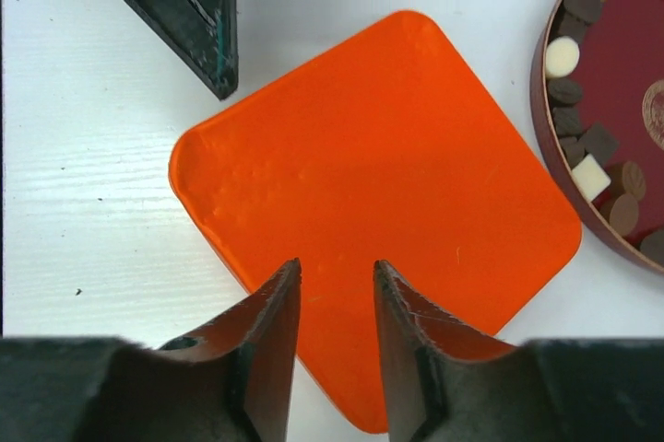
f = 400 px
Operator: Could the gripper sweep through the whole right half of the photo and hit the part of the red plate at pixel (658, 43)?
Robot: yes
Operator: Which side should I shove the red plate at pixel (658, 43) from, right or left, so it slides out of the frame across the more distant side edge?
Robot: right
